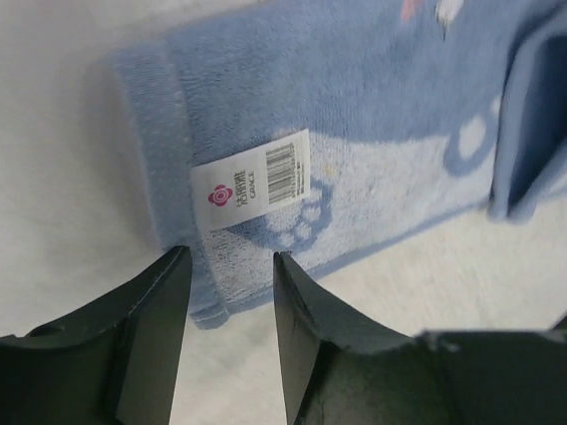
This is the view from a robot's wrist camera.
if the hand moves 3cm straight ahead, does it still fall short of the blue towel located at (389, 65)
Yes

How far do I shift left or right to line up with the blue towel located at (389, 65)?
6.0cm to the right

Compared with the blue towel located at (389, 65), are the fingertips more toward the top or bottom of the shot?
Bottom

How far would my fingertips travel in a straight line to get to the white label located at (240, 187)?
2.7cm

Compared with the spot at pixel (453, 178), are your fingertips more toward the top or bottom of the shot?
Bottom

